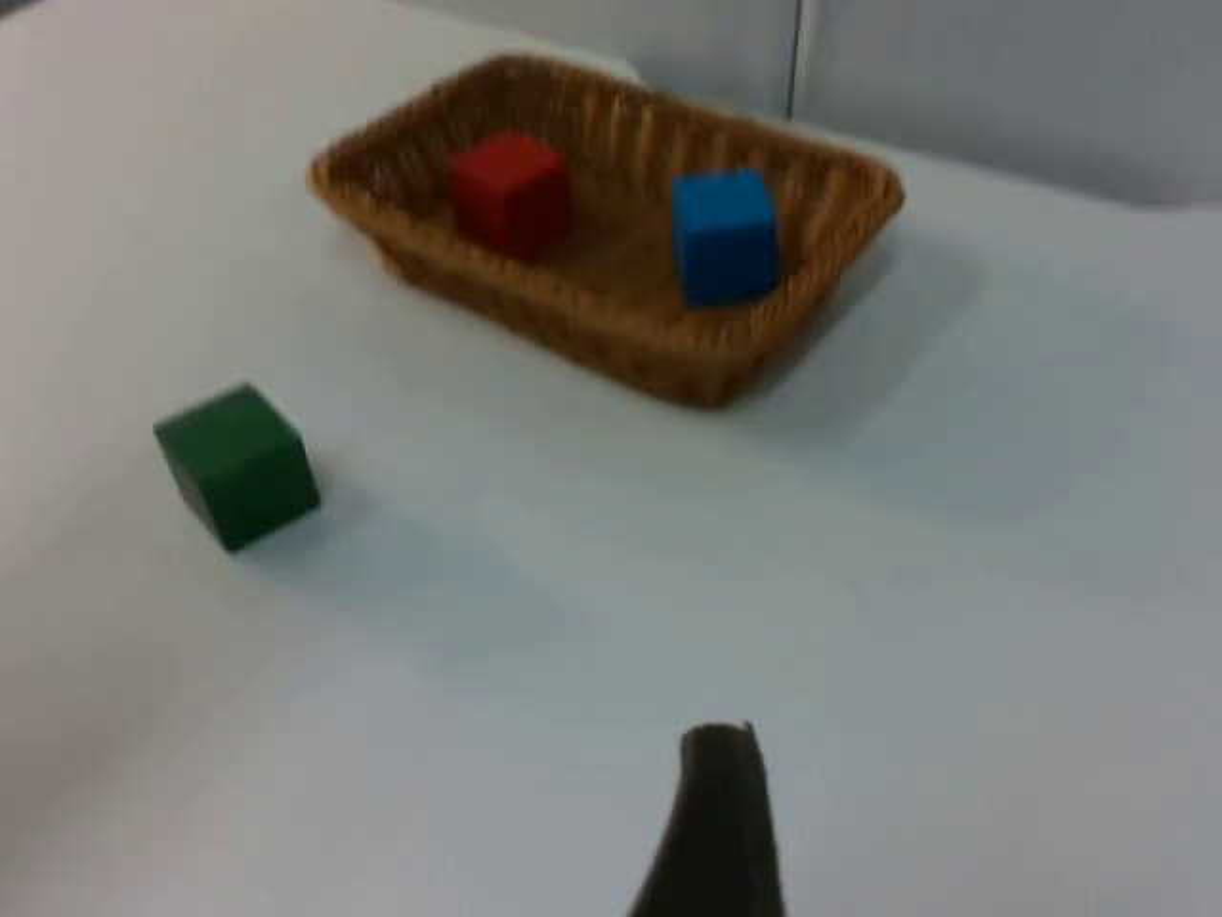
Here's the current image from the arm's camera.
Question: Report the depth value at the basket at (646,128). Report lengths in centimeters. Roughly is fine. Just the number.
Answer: 70

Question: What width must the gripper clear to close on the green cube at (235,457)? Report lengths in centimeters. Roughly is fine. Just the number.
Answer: 6

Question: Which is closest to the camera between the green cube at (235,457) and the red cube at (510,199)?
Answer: green cube

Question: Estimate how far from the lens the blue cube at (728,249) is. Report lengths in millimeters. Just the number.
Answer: 613

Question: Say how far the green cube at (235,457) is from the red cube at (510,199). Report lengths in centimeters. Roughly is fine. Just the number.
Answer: 22

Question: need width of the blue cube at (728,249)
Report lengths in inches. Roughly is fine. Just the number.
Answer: 2

